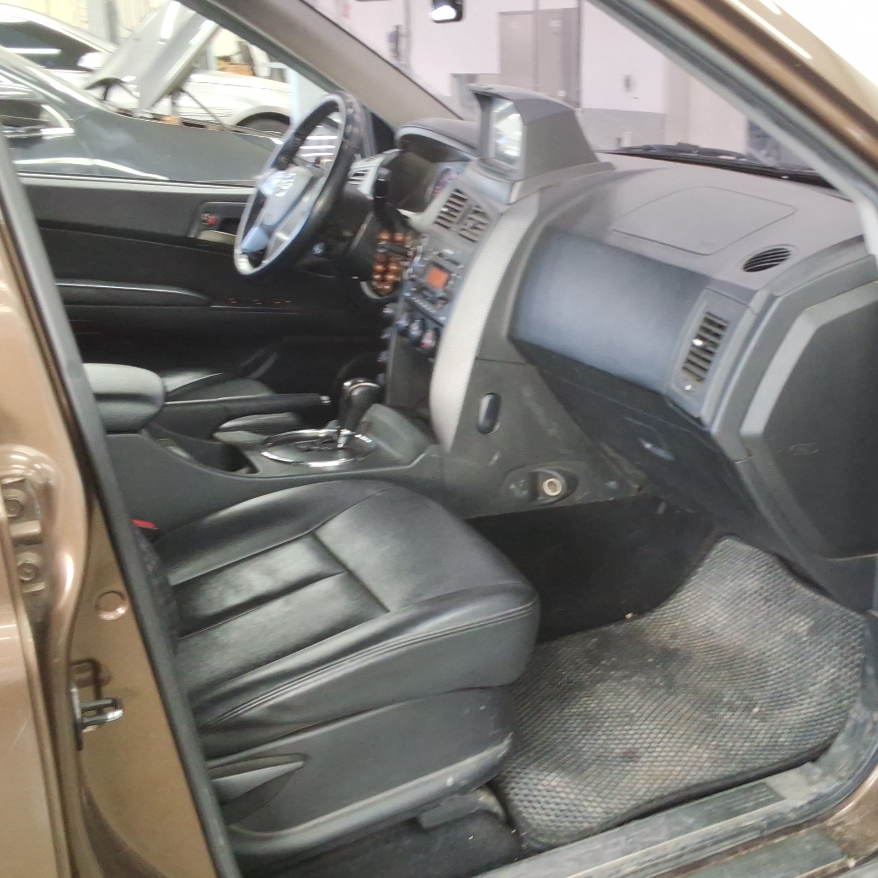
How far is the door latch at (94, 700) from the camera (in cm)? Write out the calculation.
Edges: (72, 663), (103, 725)
Actual size ≈ 6.5 cm
Size in pixels = √((103 - 72)² + (725 - 663)²) = 69 px
Focal length ≈ 1210 px
Depth = focal length × actual size / size in pixels = 1210 × 6.5 / 69 = 114.0 cm
